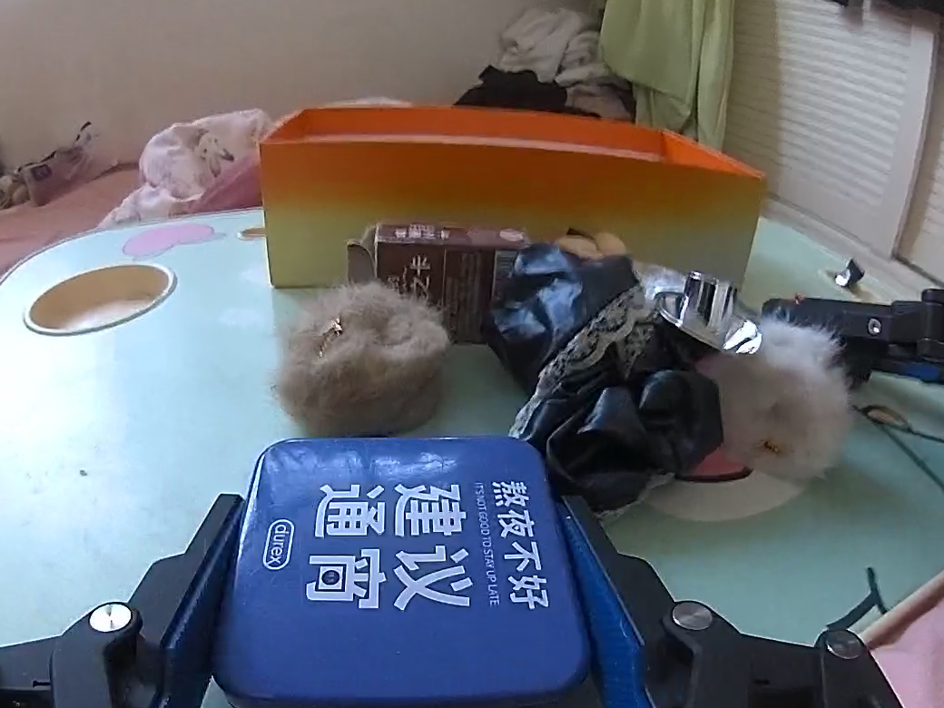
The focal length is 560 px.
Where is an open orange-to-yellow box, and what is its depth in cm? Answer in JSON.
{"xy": [509, 208], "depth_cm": 21.8}
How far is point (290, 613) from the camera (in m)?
0.09
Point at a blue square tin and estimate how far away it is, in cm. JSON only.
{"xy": [408, 572], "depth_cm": 9.5}
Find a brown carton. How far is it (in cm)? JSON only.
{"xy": [446, 272], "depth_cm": 19.4}
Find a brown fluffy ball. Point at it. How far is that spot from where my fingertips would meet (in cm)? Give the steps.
Where the fingertips would meet: at (394, 510), depth ≈ 13.1 cm
Brown fluffy ball: at (362, 363), depth ≈ 14.7 cm
Forward = object depth − fingertip depth = 14.7 − 13.1 = 1.6 cm
Right of the fingertips ≈ -0.8 cm
Down from the fingertips ≈ -3.5 cm
Total distance = √(forward² + right² + down²) = √(1.6² + (-0.8)² + (-3.5)²) = 3.9 cm
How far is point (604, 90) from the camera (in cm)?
120.9
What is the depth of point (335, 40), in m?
1.19
